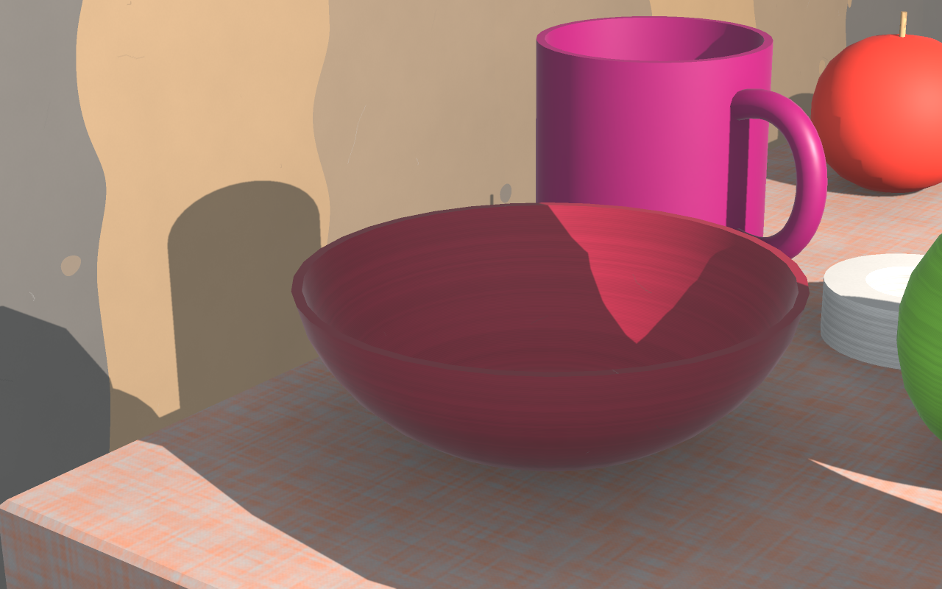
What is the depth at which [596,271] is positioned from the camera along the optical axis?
0.534 metres

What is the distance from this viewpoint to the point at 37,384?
75.0 centimetres

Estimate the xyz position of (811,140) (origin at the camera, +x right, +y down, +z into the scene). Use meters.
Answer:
(0.110, -0.050, 0.537)

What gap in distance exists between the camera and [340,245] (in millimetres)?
502

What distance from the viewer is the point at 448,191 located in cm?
97.0

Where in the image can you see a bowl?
[550,320]

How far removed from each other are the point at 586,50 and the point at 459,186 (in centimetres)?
36.6

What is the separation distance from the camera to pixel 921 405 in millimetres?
439

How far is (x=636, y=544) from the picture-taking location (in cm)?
41.8

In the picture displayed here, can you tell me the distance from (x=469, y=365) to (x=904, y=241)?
0.701ft

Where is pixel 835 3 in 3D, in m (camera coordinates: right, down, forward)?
(0.294, -0.234, 1.339)

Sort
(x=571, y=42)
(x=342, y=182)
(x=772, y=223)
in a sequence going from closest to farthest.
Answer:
(x=571, y=42), (x=772, y=223), (x=342, y=182)

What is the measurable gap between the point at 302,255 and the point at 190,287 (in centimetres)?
8.1

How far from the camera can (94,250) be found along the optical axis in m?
0.761

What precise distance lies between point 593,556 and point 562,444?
0.029 meters

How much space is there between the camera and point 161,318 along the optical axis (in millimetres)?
804

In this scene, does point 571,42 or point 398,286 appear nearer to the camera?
point 398,286

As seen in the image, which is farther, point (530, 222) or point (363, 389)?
point (530, 222)
